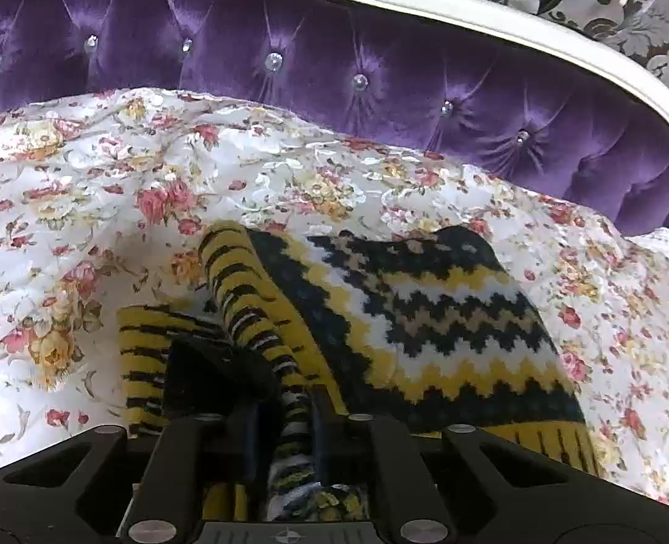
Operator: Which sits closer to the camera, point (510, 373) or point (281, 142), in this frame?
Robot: Closer: point (510, 373)
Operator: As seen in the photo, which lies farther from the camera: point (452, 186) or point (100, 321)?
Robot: Point (452, 186) is the more distant one.
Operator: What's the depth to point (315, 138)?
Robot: Somewhere near 41.3 cm.
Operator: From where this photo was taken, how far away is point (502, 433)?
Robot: I'd estimate 17.2 cm.
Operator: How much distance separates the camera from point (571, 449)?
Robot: 17.0 cm, roughly.
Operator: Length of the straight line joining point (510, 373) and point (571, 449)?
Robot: 4.6 cm or so.
